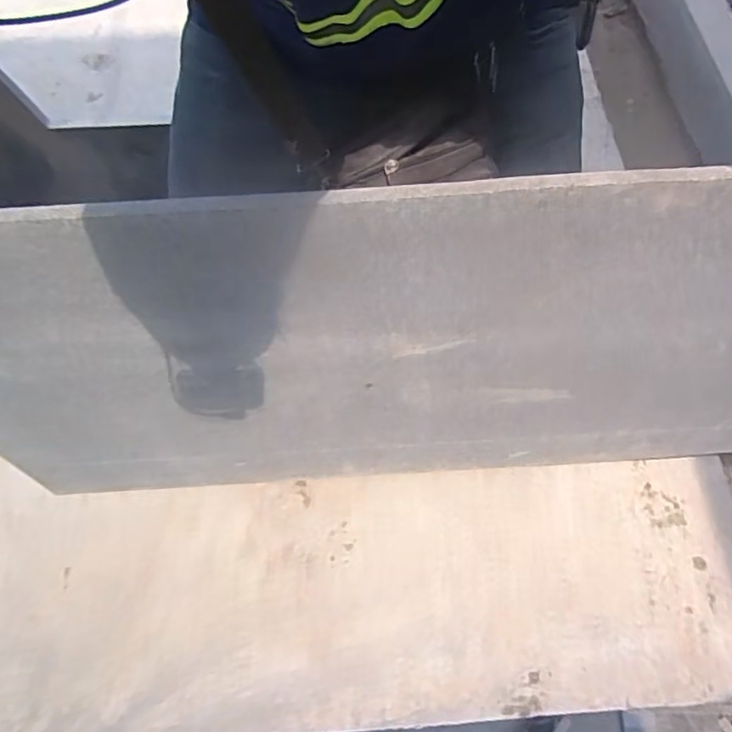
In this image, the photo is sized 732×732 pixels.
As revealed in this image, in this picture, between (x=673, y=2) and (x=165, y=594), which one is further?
(x=673, y=2)

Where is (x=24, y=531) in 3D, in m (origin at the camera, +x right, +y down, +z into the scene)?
(-0.588, 0.278, 1.087)

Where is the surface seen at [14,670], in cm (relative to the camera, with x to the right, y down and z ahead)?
(-54.3, 46.6, 99.7)

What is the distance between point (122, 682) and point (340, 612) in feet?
1.136

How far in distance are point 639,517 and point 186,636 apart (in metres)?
0.786

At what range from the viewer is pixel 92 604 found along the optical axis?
3.344 ft

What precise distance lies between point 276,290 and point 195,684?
0.717 m

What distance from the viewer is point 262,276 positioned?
1.811ft

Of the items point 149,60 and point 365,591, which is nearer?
point 365,591

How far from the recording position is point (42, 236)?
0.516 metres

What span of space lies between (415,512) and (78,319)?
2.129 feet

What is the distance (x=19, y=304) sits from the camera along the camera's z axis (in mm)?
592

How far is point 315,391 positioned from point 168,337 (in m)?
0.194

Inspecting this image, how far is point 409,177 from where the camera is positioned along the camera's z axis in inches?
19.83

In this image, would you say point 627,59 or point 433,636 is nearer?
point 433,636

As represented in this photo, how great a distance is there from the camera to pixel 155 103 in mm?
1625

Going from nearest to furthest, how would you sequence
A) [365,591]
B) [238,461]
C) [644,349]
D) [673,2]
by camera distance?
[644,349] < [238,461] < [365,591] < [673,2]

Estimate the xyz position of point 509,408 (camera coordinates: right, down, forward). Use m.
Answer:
(0.199, 0.053, 0.784)

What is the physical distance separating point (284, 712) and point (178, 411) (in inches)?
20.10

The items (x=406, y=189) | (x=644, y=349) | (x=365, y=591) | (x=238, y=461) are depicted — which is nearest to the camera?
(x=406, y=189)

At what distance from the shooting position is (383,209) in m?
0.485

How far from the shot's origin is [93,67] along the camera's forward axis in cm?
158.0

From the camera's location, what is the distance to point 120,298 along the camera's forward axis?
0.587m
